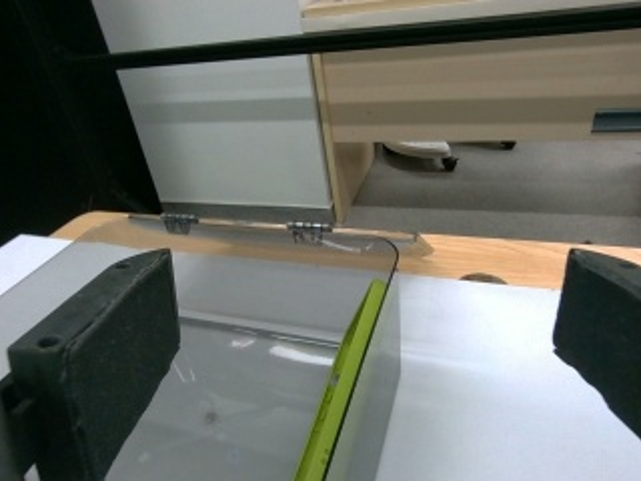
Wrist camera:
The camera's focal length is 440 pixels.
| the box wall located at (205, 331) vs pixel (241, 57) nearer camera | box wall located at (205, 331) |
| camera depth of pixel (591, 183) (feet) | 5.4 |
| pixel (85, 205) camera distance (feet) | 5.2 |
